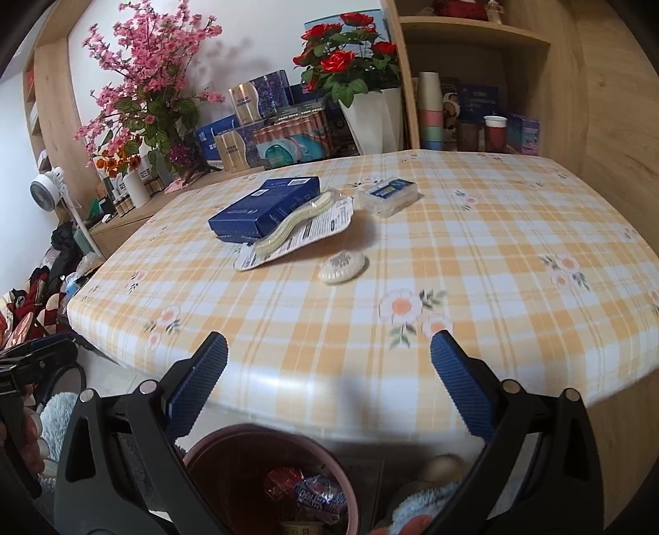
(1) From where this photo was taken, how far away is the surface at 372,245?
Solution: The camera is 11.4 inches from the surface at 372,245.
(2) I'd like the distance from the camera to the dark blue box at pixel 265,206.
Solution: The dark blue box at pixel 265,206 sits about 13.1 inches away.
(3) For this image, determine the depth of the small white round packet at pixel 342,266.
Solution: The small white round packet at pixel 342,266 sits about 9.9 inches away.
(4) Give me the range from the camera to the blue label at pixel 388,193.
Solution: Depth: 13.1 inches.
(5) which of the checked tablecloth at pixel 473,246 and the surface at 321,60 does the camera see from farther away
Solution: The more distant is the surface at 321,60.
(6) depth from camera for the surface at 401,165
Solution: Maybe 19.2 inches.
